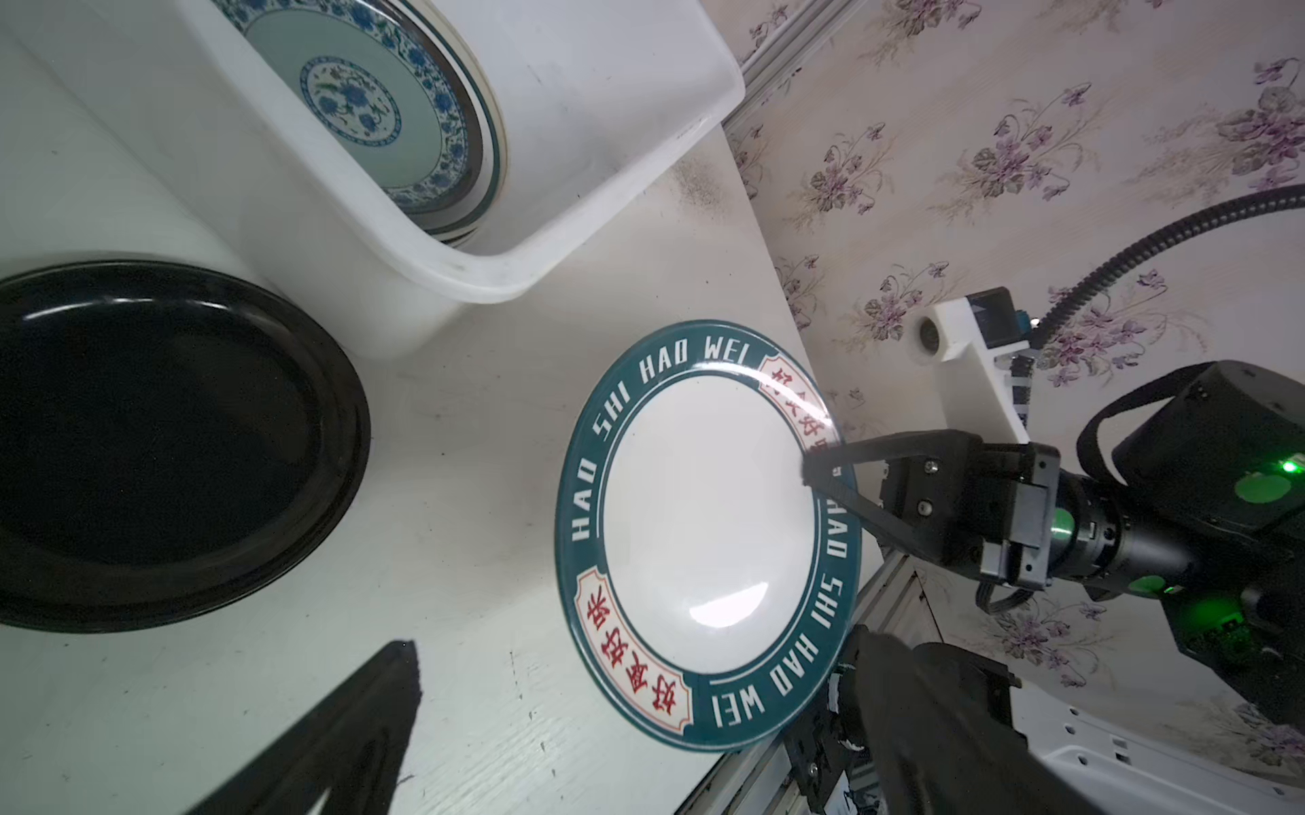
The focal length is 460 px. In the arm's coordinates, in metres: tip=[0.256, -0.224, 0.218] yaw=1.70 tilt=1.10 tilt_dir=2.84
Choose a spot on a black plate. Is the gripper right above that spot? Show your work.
Black plate: pixel (187, 426)
Spot straight below the gripper: (382, 662)
Offset right in the image ≈ -0.106 m
Offset up in the image ≈ 0.091 m
Image right, in the arm's axes = (cos(yaw), sin(yaw)) = (cos(1.70), sin(1.70)) = (-0.129, 0.992)
Image up, in the arm's axes = (-sin(yaw), cos(yaw)) = (-0.992, -0.129)
Move = offset right * image right + offset up * image up = -0.106 * (-0.129, 0.992) + 0.091 * (-0.992, -0.129) = (-0.077, -0.117) m
New position = tip + move = (0.256, -0.224) + (-0.077, -0.117) = (0.179, -0.341) m
Distance to move = sqrt((-0.077)^2 + (-0.117)^2) = 0.140 m
Lined up (within 0.02 m)? 0.140 >= 0.02, so no
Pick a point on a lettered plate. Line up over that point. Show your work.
Lettered plate: pixel (709, 562)
Spot straight below the gripper: (382, 662)
Offset right in the image ≈ 0.110 m
Offset up in the image ≈ 0.041 m
Image right, in the arm's axes = (cos(yaw), sin(yaw)) = (cos(1.70), sin(1.70)) = (-0.129, 0.992)
Image up, in the arm's axes = (-sin(yaw), cos(yaw)) = (-0.992, -0.129)
Move = offset right * image right + offset up * image up = 0.110 * (-0.129, 0.992) + 0.041 * (-0.992, -0.129) = (-0.055, 0.104) m
New position = tip + move = (0.256, -0.224) + (-0.055, 0.104) = (0.201, -0.120) m
Distance to move = sqrt((-0.055)^2 + 0.104^2) = 0.118 m
Already lined up (within 0.02 m)? 0.118 >= 0.02, so no
